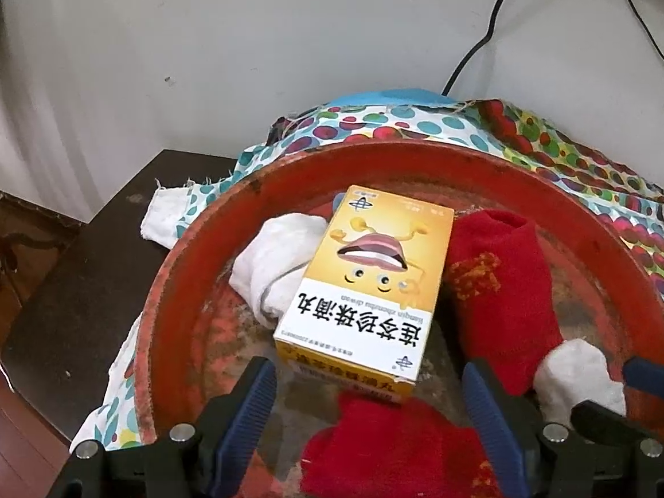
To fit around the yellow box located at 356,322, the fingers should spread 5.0 cm.
